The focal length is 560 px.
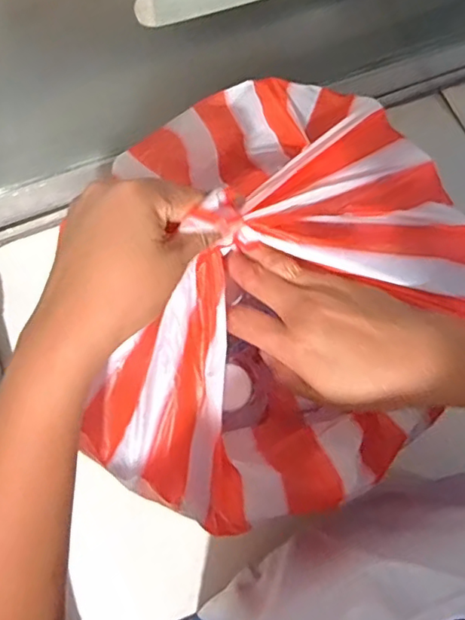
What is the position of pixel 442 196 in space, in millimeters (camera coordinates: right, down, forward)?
(160, -87, 429)

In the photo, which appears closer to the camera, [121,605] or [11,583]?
[11,583]

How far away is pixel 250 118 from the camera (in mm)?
431

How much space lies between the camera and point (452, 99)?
2.188 ft

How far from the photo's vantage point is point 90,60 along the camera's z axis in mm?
540

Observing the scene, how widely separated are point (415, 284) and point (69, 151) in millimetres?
373

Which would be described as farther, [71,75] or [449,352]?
[71,75]

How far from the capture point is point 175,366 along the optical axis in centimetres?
34.6

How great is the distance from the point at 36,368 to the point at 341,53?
2.038 ft

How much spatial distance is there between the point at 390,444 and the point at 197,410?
126 millimetres

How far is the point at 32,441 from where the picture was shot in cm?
27.0

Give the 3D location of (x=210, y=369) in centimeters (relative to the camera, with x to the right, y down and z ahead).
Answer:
(-1.4, 3.6, 35.2)

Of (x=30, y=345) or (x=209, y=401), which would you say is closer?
(x=30, y=345)

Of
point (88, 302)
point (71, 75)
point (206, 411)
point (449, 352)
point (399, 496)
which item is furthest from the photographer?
point (71, 75)

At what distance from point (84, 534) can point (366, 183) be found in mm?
421

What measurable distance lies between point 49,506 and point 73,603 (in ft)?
1.05

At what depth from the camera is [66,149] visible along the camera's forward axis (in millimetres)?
554

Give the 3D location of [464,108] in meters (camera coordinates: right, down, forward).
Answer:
(0.280, -0.244, 0.667)

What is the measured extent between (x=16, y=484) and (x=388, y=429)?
225mm

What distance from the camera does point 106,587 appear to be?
54.4 cm

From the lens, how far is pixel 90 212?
280mm

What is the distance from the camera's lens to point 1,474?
0.896 ft

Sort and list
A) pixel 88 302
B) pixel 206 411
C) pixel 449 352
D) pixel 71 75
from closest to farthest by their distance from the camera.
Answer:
pixel 88 302, pixel 449 352, pixel 206 411, pixel 71 75
